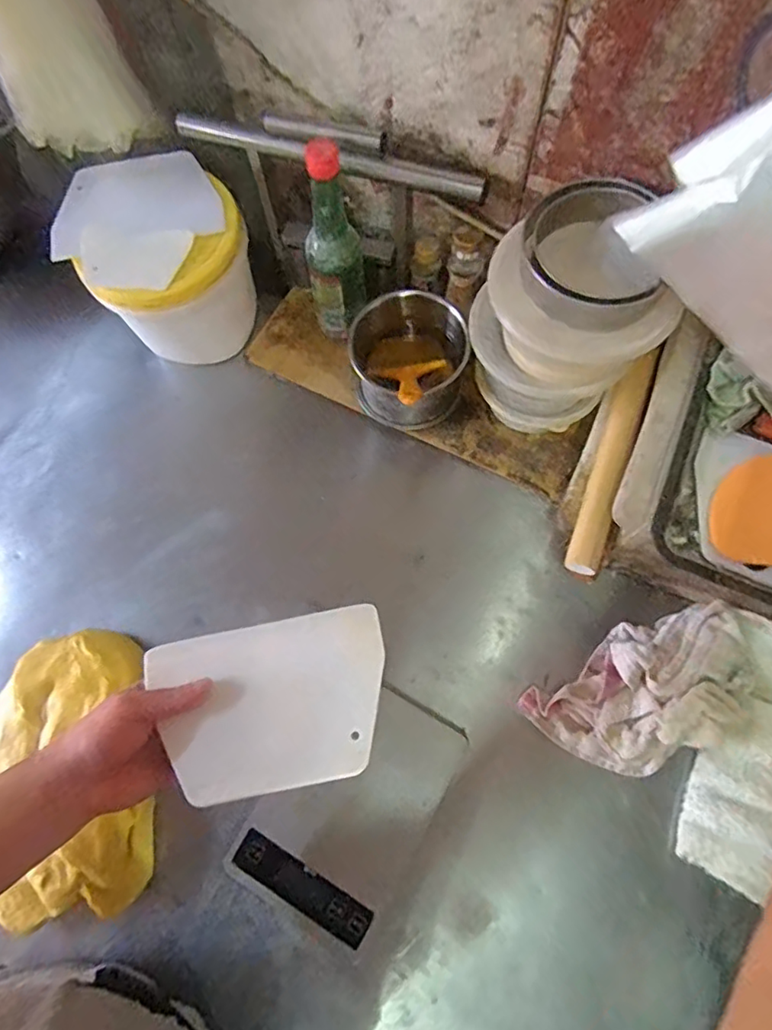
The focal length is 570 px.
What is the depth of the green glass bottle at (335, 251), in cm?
62.9
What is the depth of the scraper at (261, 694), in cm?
45.2
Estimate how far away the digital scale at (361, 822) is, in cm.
58.1
